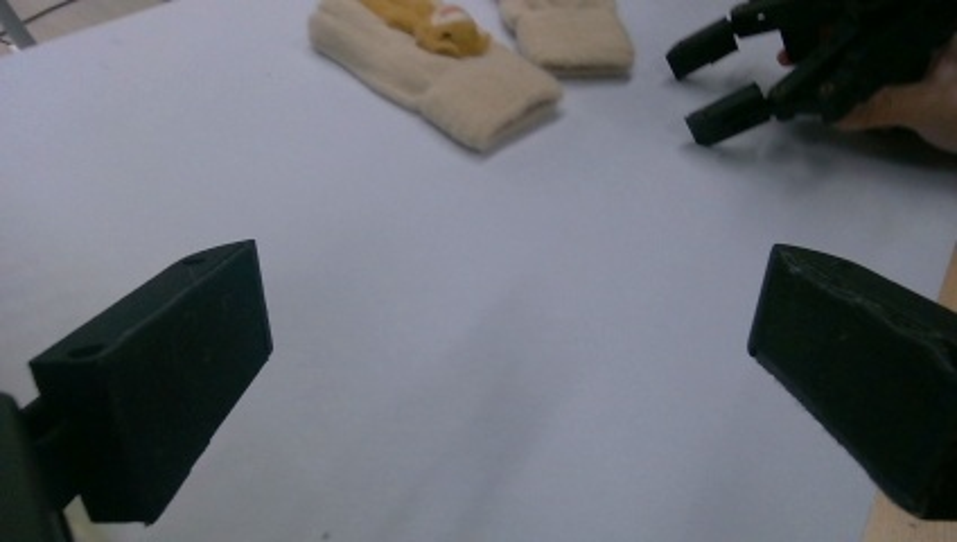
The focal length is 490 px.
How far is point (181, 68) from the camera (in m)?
0.31
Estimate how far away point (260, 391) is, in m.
0.19
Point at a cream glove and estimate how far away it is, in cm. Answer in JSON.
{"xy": [572, 39], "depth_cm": 32.4}
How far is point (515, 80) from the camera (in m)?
0.29
